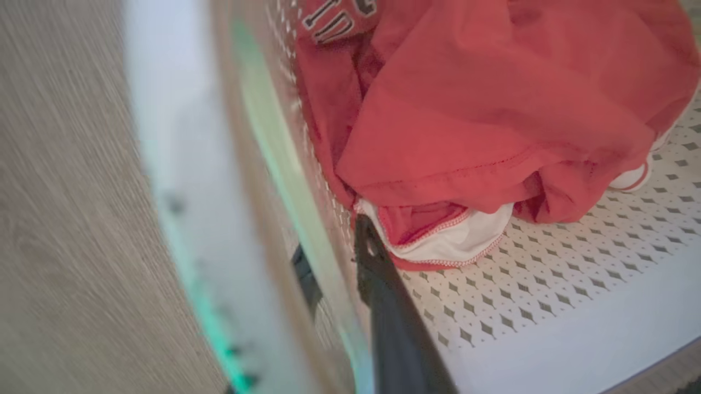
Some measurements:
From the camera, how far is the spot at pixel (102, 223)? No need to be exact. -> Around 20 cm
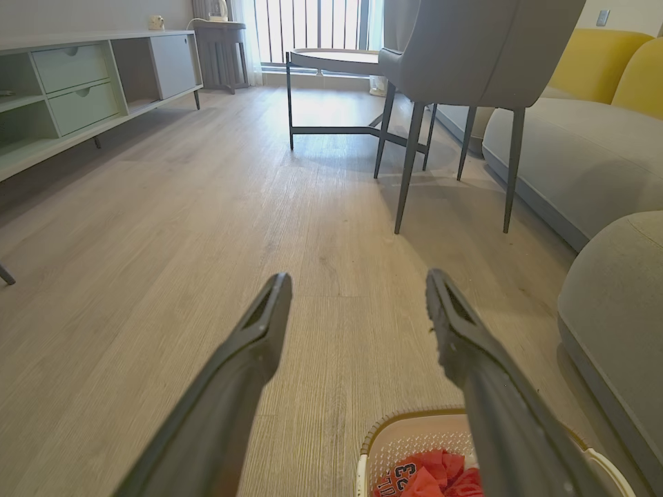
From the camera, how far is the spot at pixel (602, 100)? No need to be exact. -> Around 160 cm
